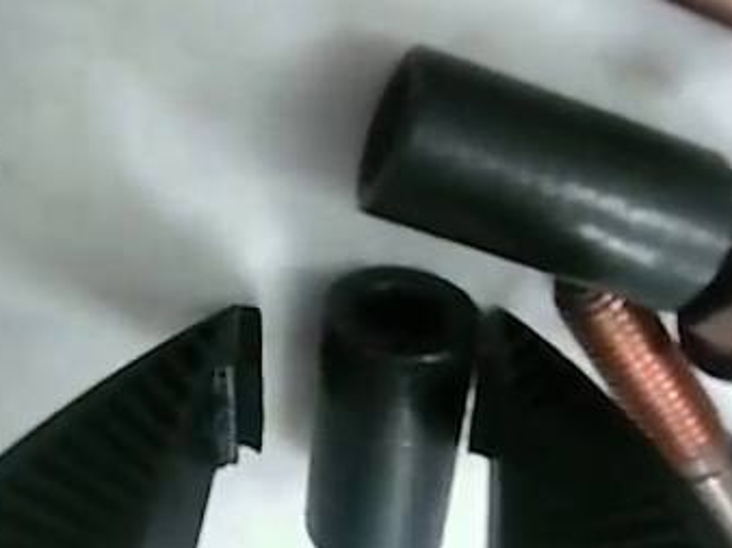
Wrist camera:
Operator: Need depth of the black sleeve at (388, 416) from the camera.
A. 128 mm B. 61 mm
Robot: A. 128 mm
Operator: Between the spot at (260, 31) and the spot at (189, 274), which is nearer the lens?
A. the spot at (189, 274) B. the spot at (260, 31)
Robot: B. the spot at (260, 31)
Operator: Length of the straight line joining the spot at (170, 63) and the black sleeve at (388, 416)?
A. 15 mm B. 8 mm C. 28 mm D. 52 mm
Robot: D. 52 mm
Operator: Depth to the spot at (538, 458), please.
A. 173 mm B. 103 mm C. 290 mm
Robot: B. 103 mm
Operator: What's the distance from my viewpoint to the spot at (185, 87)?
A. 117 mm B. 316 mm C. 192 mm D. 71 mm
Robot: A. 117 mm
Operator: depth of the spot at (146, 111)
A. 118 mm B. 175 mm C. 80 mm D. 54 mm
Robot: A. 118 mm
